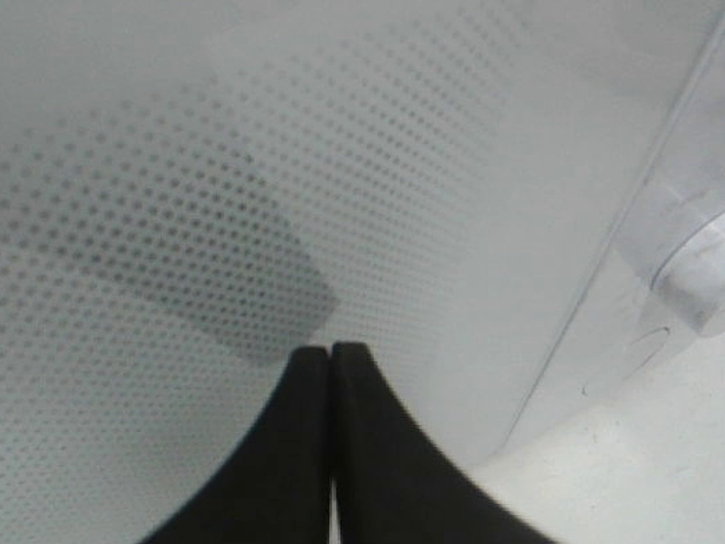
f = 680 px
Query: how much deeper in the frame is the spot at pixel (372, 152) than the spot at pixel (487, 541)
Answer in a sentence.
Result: In this image, the spot at pixel (372, 152) is behind the spot at pixel (487, 541) by roughly 4.9 cm.
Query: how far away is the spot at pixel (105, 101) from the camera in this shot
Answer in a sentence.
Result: The image puts the spot at pixel (105, 101) at a depth of 8.2 cm.
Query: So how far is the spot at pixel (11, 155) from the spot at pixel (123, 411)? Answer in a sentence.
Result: The real-world distance between the spot at pixel (11, 155) and the spot at pixel (123, 411) is approximately 5.4 cm.
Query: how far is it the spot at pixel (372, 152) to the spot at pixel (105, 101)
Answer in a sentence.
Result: From the spot at pixel (372, 152) to the spot at pixel (105, 101) it is 4.7 cm.
